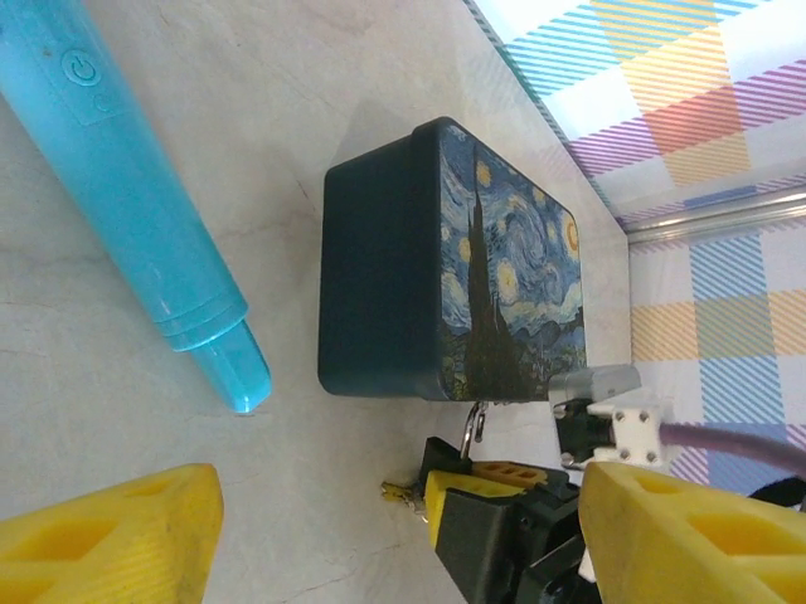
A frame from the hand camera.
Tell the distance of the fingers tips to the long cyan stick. approximately 4.9 in
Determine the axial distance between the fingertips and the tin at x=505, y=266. approximately 6.5 in
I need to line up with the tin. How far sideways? right by 2.2 in
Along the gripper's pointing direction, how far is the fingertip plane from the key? approximately 5.2 in
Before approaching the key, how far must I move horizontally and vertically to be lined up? right by 0.2 in, down by 5.7 in
